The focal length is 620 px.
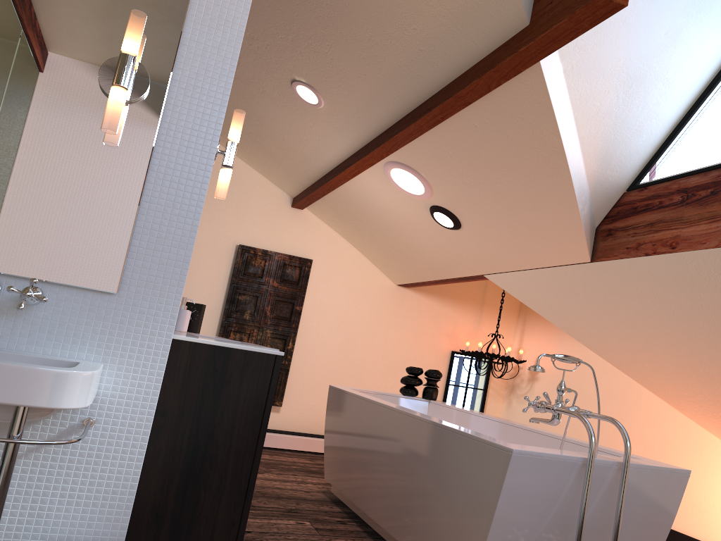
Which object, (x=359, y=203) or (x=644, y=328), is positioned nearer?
(x=644, y=328)

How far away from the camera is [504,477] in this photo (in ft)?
6.97

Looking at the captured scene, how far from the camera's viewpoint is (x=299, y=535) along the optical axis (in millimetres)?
2980

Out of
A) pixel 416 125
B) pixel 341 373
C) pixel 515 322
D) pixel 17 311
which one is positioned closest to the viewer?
pixel 17 311

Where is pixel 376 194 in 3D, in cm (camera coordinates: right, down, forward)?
(11, -70, 432)

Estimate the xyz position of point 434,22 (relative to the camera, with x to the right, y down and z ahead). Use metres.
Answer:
(0.30, -1.09, 2.50)

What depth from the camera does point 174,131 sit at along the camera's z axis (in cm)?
176

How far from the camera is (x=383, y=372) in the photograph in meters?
5.66

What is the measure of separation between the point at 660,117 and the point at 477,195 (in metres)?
0.98

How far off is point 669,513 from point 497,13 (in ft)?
6.51

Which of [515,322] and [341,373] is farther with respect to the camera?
[515,322]

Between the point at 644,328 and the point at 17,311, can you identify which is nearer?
the point at 17,311

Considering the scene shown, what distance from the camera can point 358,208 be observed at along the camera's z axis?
15.6ft

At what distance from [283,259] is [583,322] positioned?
2.64m

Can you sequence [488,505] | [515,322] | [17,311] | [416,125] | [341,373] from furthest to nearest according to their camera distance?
[515,322] → [341,373] → [416,125] → [488,505] → [17,311]

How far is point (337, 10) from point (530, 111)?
3.19 ft

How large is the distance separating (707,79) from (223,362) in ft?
8.12

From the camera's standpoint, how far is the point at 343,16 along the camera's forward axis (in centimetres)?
280

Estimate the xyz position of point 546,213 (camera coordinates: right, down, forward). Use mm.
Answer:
(953, -421, 3193)

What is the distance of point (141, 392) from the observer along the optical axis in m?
1.69

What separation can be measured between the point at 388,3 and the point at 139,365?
1.79 metres

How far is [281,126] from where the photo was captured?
167 inches

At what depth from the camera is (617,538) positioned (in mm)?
2209
